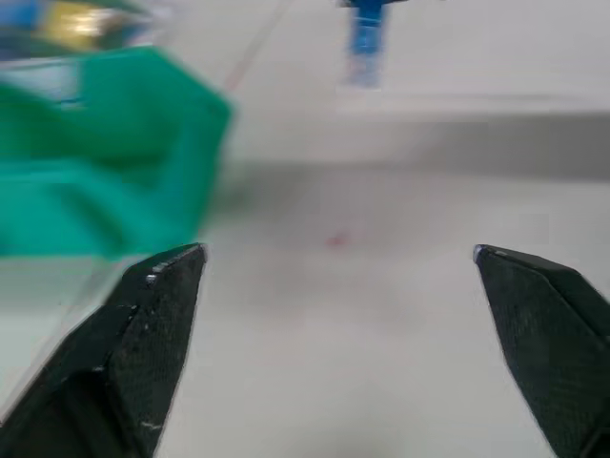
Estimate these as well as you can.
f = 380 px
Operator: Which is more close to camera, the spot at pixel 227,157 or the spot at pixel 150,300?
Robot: It looks like the spot at pixel 150,300 is nearer.
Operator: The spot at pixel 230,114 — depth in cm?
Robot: Depth: 27.4 cm.
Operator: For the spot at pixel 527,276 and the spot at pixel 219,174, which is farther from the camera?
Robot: The spot at pixel 219,174 is the farther one.
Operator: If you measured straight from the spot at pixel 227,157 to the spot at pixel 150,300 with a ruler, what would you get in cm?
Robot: About 23.0 cm.
